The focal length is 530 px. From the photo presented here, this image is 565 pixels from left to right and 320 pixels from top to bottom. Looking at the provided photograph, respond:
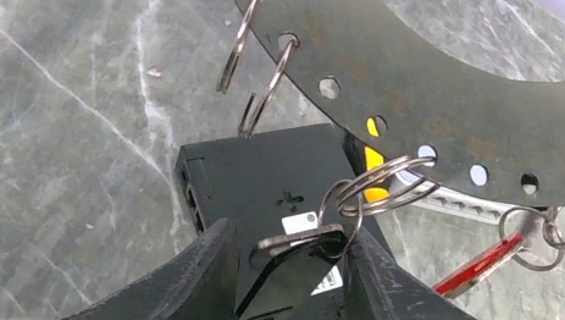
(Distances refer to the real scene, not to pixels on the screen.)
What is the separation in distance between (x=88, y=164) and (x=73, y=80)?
0.060 metres

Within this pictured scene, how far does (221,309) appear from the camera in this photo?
0.116 meters

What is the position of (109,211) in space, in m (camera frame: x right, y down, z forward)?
(-0.094, 0.029, 0.294)

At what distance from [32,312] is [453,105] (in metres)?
0.233

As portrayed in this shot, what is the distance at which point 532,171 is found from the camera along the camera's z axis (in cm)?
10.3

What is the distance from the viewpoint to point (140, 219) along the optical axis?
0.976 feet

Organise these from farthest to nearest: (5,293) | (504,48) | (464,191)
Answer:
(504,48)
(5,293)
(464,191)

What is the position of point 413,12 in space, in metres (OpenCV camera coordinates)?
(0.120, -0.134, 0.477)

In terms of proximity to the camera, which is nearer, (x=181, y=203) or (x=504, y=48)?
(x=181, y=203)

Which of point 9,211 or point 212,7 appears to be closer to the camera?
point 9,211

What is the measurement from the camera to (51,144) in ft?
0.998

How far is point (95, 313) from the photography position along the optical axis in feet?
0.277

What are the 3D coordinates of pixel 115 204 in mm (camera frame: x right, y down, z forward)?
(-92, 25, 297)

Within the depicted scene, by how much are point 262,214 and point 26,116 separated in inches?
5.79

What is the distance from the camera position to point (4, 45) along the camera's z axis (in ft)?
1.077

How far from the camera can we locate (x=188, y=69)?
14.27 inches

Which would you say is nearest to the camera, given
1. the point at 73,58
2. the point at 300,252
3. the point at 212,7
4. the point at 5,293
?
the point at 300,252

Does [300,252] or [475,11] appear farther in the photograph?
[475,11]

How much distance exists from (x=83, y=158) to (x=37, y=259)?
63 mm

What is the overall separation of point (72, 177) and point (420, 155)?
24.5 centimetres

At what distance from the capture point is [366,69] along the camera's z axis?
101mm

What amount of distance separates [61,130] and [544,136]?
0.274 metres

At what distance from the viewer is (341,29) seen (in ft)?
0.334
